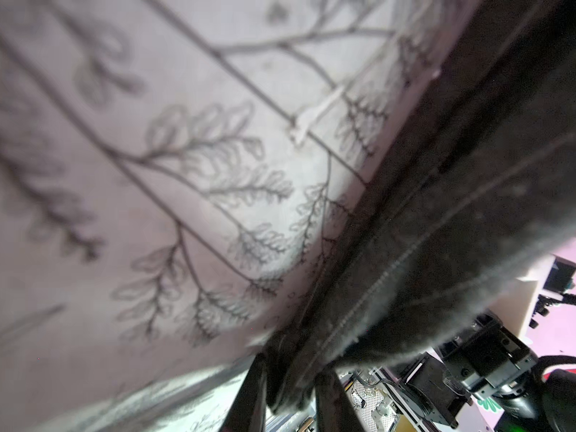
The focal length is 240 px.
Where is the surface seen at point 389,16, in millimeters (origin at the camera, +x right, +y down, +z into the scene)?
(15, -28, 37)

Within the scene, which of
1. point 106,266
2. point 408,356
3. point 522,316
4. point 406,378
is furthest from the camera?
point 406,378

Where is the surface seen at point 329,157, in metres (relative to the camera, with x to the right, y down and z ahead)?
(0.008, -0.010, 0.047)

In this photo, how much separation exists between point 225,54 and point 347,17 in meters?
0.018

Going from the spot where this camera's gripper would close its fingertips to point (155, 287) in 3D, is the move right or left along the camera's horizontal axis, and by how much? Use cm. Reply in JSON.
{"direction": "left", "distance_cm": 2.2}

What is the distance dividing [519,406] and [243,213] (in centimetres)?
34.8

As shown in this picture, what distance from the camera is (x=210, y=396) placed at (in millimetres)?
85

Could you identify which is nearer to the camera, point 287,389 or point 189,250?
point 189,250

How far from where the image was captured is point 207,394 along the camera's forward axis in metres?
0.081

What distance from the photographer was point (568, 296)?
0.704 ft

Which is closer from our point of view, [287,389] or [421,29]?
[421,29]

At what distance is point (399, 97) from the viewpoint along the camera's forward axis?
1.95 inches

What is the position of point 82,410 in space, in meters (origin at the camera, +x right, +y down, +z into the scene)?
(-0.039, 0.035, 0.045)

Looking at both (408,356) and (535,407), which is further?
(535,407)

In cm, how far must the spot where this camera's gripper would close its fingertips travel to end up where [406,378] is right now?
44.3

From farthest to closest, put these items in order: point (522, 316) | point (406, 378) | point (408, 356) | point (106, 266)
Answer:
point (406, 378) → point (522, 316) → point (408, 356) → point (106, 266)

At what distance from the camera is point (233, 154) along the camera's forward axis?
34 mm

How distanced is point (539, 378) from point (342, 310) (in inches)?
12.11

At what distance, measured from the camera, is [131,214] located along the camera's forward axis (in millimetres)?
30

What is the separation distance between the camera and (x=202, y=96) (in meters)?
0.028

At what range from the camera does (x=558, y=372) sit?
22.2cm

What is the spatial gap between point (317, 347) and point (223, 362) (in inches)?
1.17

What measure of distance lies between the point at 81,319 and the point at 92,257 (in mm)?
11

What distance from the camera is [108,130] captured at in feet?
0.079

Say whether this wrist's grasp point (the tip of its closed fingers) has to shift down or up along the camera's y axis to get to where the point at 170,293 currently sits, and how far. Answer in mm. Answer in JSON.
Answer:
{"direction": "up", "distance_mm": 42}

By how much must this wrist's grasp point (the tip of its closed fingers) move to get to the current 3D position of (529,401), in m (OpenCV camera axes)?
(0.235, 0.113, 0.132)
